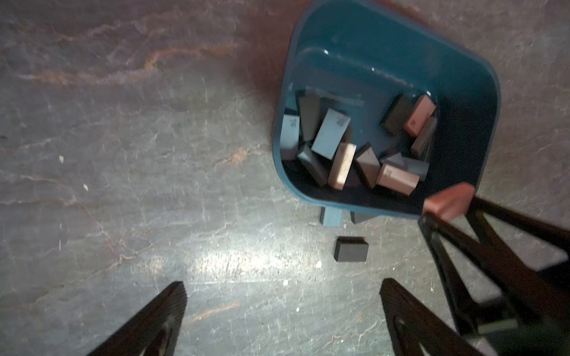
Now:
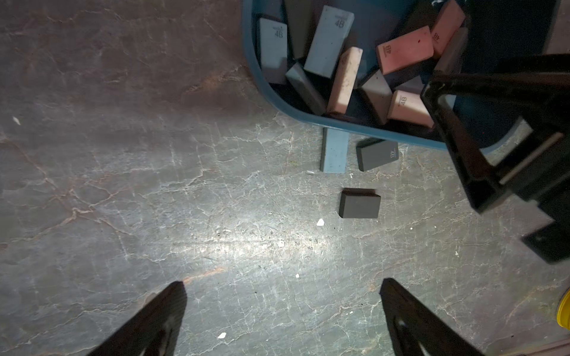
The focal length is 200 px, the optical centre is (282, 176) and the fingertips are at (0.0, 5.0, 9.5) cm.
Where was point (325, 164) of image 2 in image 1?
[324, 219]
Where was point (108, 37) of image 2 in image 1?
[163, 125]
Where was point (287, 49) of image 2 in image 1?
[298, 135]
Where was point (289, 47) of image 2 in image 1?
[300, 133]
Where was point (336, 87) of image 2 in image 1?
[335, 169]
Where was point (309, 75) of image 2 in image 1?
[315, 154]
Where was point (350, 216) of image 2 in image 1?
[343, 260]
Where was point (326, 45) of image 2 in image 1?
[329, 136]
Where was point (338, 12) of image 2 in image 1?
[339, 115]
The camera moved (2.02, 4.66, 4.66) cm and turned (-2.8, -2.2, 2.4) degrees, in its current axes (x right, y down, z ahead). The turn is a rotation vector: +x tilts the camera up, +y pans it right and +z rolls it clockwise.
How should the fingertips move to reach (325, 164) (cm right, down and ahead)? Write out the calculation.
Match in image 1: (324, 219)
Lens distortion: small, but non-square pixels can throw off triangulation
Depth ≈ 20.1 cm
Right of the camera = (x - centre x) · depth / focal length = (325 - 282) · 20.1 / 200 = 4.3 cm
Down from the camera = (y - centre y) · depth / focal length = (164 - 176) · 20.1 / 200 = -1.2 cm
Offset = (right, down, depth) - fingertips = (4.3, -1.2, 20.1) - (0.0, 5.0, 9.5) = (4.3, -6.2, 10.6) cm
Would closing now pinch that exact spot? no
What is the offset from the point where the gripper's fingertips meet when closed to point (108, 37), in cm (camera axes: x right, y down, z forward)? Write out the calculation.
Match in image 1: (163, 125)
Lens distortion: small
Without the rotation = (163, 125) rotated by (2.8, 2.2, -2.4) degrees = (170, 121)
Disparity in y = 121 - 37 = 84 px
Pixels from centre = 121 - 176 = -55 px
Depth = (focal length · move down - pixels from centre · move ahead) / disparity = (200 · 4.66 - (-55) · 4.66) / 84 = (932 - (-256.3)) / 84 = 1188.3 / 84 = 14.1 cm
Right of the camera ≈ -12.3 cm
Down from the camera ≈ -9.2 cm
Offset = (right, down, depth) - fingertips = (-12.3, -9.2, 14.1) - (0.0, 5.0, 9.5) = (-12.3, -14.2, 4.6) cm
Would closing now pinch that exact spot? no
